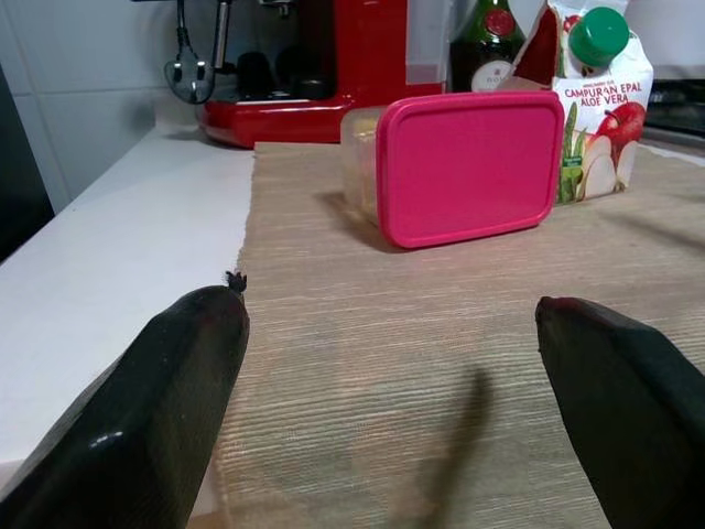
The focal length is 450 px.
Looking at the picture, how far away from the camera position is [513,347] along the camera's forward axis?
129 mm

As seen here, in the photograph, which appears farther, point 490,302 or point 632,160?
point 632,160

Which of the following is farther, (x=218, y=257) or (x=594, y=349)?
(x=218, y=257)

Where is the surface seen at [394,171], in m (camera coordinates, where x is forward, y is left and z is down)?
(0.182, -0.015, -0.038)

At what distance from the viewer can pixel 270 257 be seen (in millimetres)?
198

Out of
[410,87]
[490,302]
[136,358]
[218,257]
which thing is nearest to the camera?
[136,358]

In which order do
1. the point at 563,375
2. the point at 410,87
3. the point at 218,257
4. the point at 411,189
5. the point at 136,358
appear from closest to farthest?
the point at 136,358 → the point at 563,375 → the point at 411,189 → the point at 218,257 → the point at 410,87

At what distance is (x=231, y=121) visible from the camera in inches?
16.45

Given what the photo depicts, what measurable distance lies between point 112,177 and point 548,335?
36.1cm

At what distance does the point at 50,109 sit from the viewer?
561 millimetres

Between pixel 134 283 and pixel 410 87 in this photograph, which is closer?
pixel 134 283

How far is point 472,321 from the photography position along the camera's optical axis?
0.143m

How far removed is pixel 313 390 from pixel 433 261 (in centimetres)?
8.9

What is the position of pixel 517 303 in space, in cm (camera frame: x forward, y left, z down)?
(15.3, -5.5, 1.3)

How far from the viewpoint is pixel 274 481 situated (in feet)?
0.354

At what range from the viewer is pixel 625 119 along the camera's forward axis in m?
0.253

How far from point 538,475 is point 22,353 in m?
0.169

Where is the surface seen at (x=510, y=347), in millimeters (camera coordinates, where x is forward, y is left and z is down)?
(129, -44, 24)

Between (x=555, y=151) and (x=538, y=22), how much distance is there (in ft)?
0.293

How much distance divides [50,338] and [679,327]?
0.210 meters

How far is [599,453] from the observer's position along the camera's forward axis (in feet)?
0.249

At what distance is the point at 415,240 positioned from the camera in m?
0.195

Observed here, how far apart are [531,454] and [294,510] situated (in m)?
0.065
